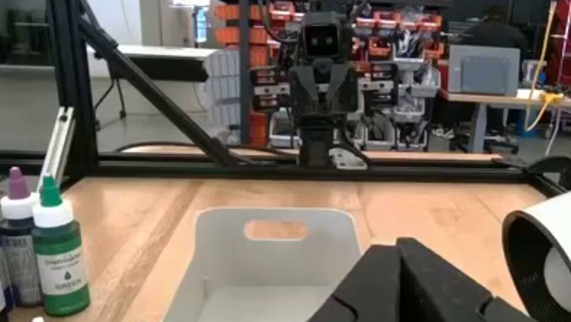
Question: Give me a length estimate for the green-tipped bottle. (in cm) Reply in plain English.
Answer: Roughly 11.7 centimetres at its longest.

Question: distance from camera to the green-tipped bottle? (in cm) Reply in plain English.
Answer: I'd estimate 37.0 centimetres.

